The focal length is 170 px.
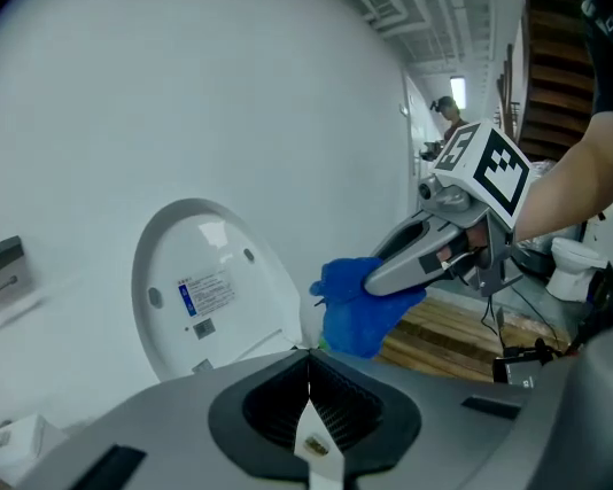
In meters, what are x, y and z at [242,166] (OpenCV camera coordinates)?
(-0.206, -0.257, 0.530)

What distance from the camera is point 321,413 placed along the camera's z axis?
0.262ft

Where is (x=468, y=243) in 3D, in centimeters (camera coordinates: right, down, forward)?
(14.9, -0.5, 12.5)

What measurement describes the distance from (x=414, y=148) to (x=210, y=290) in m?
2.388

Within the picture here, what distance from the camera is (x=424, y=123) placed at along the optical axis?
2046 millimetres

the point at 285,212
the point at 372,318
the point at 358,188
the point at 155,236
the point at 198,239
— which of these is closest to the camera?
the point at 372,318

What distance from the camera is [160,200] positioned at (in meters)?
0.378

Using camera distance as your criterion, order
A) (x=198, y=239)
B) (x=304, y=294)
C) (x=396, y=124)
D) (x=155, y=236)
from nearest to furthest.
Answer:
(x=155, y=236), (x=198, y=239), (x=304, y=294), (x=396, y=124)

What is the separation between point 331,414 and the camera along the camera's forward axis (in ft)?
0.241

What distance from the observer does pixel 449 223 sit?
0.136m

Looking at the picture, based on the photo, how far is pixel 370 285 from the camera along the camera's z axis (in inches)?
6.39

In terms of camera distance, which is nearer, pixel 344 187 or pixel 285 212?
pixel 285 212

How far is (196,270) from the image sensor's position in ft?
1.306

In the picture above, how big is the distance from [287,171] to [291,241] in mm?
278

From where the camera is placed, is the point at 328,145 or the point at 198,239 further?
the point at 328,145

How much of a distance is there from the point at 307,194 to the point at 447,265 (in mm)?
662

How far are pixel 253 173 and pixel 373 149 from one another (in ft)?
3.107

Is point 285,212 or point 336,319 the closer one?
point 336,319

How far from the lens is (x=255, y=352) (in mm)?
479

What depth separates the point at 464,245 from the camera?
0.127 m

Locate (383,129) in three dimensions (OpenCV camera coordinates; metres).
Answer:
(0.604, -0.935, 1.191)

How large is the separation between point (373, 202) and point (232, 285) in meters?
1.092

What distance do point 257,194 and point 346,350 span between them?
1.791 feet
